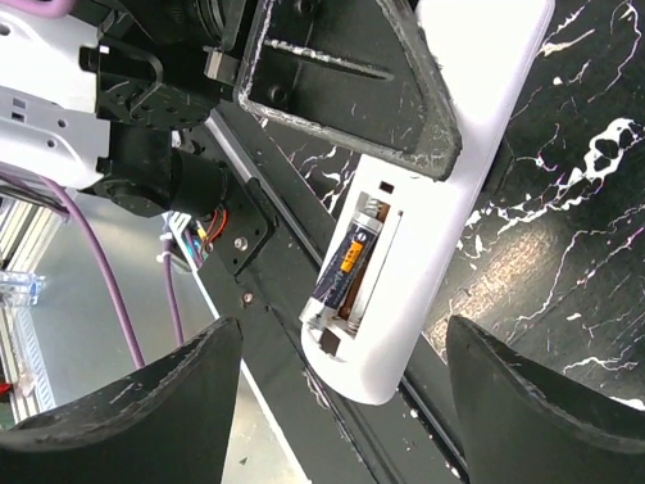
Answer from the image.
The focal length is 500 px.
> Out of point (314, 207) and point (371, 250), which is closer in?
point (371, 250)
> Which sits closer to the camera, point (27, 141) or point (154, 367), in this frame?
point (154, 367)
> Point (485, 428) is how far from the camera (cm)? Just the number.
10.5
